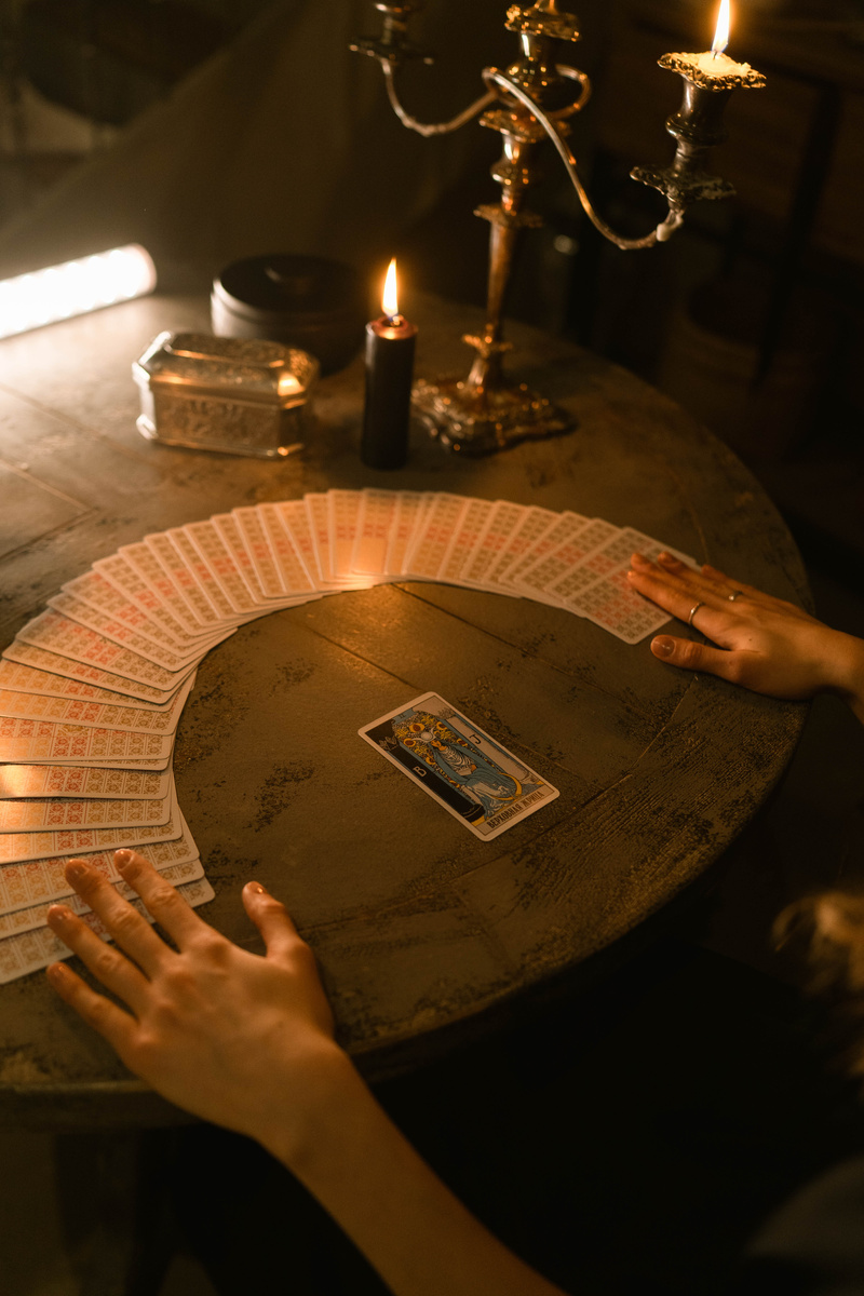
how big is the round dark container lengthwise Approx. 4.2 inches.
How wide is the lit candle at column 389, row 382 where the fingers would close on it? Approx. 1.0 inches.
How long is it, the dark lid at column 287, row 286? Approx. 4.0 inches.
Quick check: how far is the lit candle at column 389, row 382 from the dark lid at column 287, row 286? Approx. 5.9 inches.
